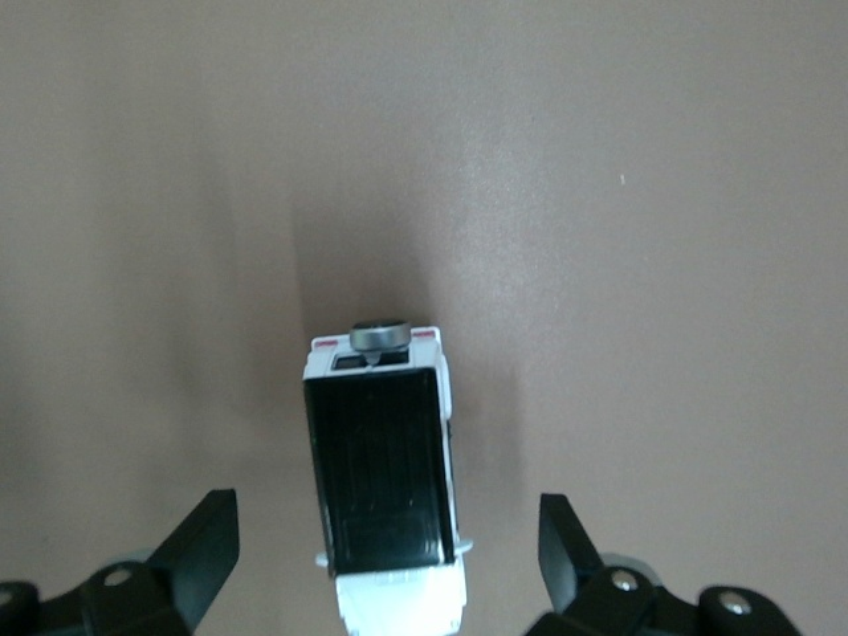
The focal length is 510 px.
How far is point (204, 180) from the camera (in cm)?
20.1
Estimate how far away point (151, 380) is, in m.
0.211
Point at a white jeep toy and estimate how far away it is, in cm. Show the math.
Position in the image: (375, 380)
Opposite edges: (316, 485), (451, 475)
Size in the image = sqrt((451 - 316)^2 + (485 - 475)^2) = 135 px
Actual size: about 4.5 cm
Depth = focal length * actual size / size in the image = 510 * 4.5 / 135 = 17.0 cm
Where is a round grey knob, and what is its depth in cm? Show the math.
Position in the image: (375, 334)
Opposite edges: (350, 338), (410, 332)
Size in the image = sqrt((410 - 350)^2 + (338 - 332)^2) = 60 px
Actual size: about 2.1 cm
Depth = focal length * actual size / size in the image = 510 * 2.1 / 60 = 17.9 cm
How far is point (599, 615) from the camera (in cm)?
9.5
